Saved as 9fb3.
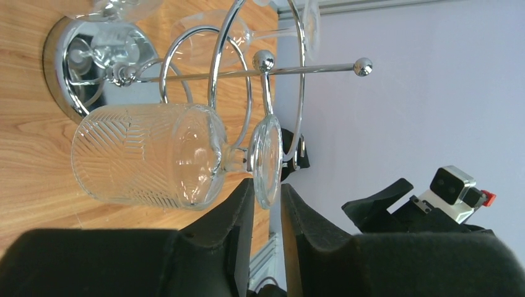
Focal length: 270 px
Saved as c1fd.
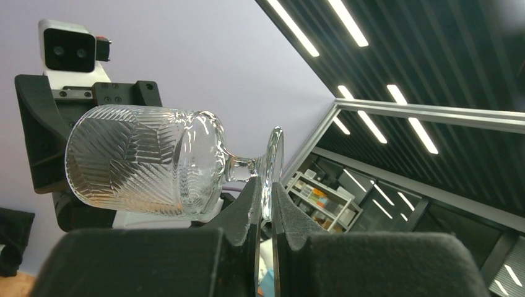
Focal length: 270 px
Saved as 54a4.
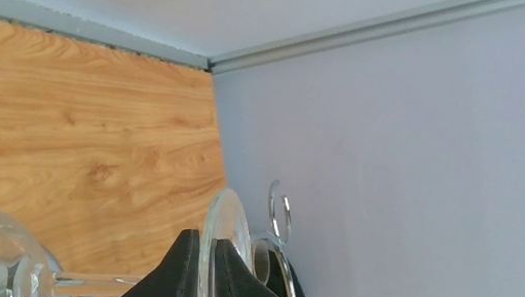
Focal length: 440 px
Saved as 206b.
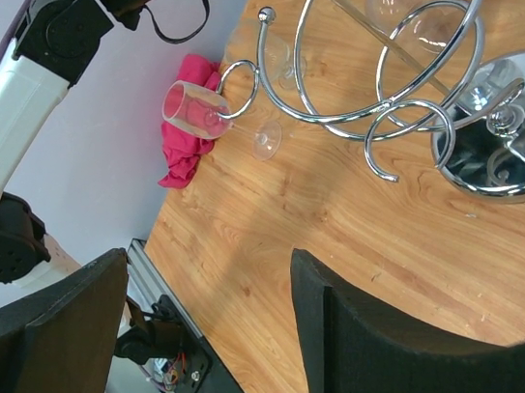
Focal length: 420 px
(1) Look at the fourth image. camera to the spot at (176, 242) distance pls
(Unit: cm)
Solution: Approx. 81.0 cm
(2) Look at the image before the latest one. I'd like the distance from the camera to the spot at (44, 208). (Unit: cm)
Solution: Approx. 39.7 cm
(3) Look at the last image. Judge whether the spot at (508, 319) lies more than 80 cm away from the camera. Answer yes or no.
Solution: No
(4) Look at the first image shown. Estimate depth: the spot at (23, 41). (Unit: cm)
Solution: Approx. 25.3 cm
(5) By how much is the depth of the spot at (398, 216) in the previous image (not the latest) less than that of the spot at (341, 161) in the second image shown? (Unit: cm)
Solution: 446.2 cm
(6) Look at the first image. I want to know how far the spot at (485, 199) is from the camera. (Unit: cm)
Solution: Approx. 36.1 cm
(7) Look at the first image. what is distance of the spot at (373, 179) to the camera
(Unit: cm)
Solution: Approx. 78.8 cm
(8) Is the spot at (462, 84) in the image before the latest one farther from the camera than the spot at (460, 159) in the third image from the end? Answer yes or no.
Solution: No
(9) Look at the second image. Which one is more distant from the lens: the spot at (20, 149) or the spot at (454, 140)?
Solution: The spot at (454, 140)
